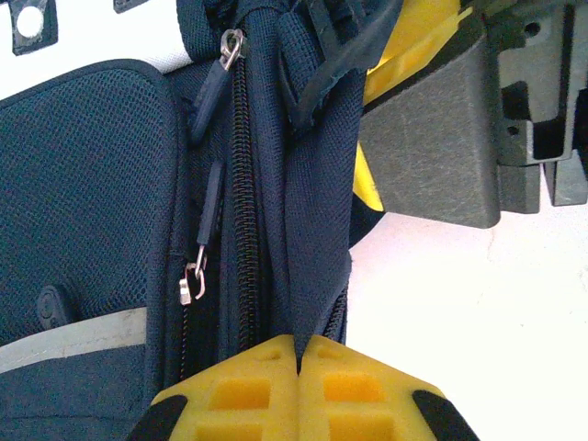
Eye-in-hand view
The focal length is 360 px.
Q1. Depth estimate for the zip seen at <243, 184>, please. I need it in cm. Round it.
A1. About 12 cm.

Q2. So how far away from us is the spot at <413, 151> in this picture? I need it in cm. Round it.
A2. About 10 cm.

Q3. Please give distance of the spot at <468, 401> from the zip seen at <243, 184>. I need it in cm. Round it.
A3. About 23 cm.

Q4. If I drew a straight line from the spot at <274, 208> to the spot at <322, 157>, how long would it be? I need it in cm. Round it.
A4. About 2 cm.

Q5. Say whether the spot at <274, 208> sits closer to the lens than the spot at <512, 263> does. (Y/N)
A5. Y.

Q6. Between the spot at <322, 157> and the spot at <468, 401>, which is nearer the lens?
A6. The spot at <322, 157>.

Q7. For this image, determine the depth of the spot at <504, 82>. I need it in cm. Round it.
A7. About 9 cm.

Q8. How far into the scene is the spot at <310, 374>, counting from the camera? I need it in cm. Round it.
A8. About 7 cm.

